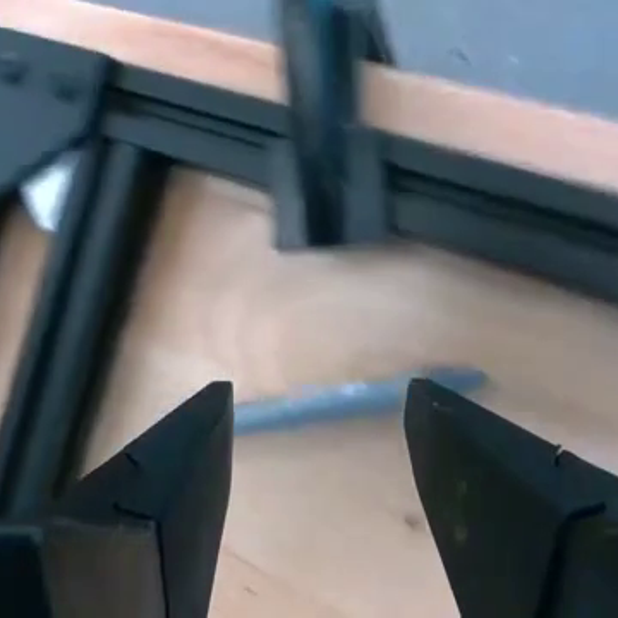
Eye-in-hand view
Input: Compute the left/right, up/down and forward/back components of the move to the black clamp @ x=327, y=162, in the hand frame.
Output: Right by 0.2 centimetres, up by 4.6 centimetres and forward by 2.2 centimetres.
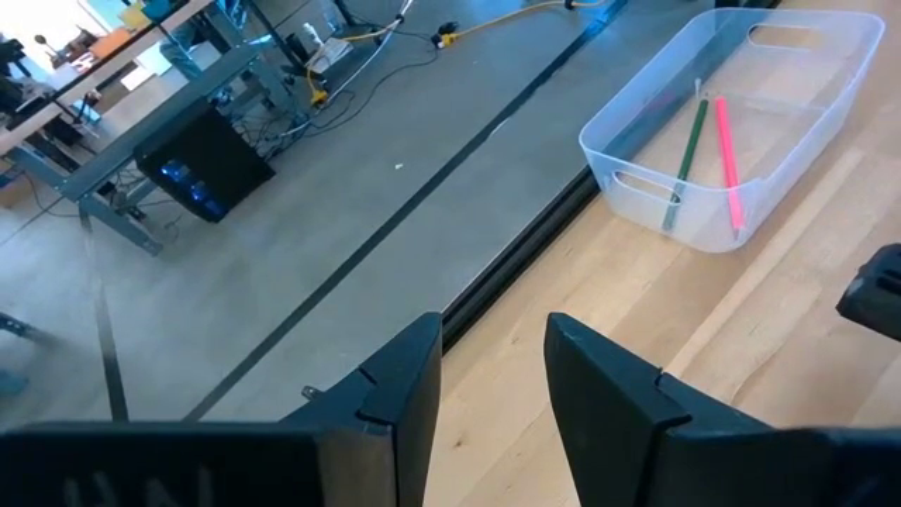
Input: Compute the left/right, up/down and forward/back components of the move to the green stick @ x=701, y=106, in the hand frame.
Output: Right by 23.5 centimetres, up by 4.4 centimetres and forward by 37.9 centimetres.
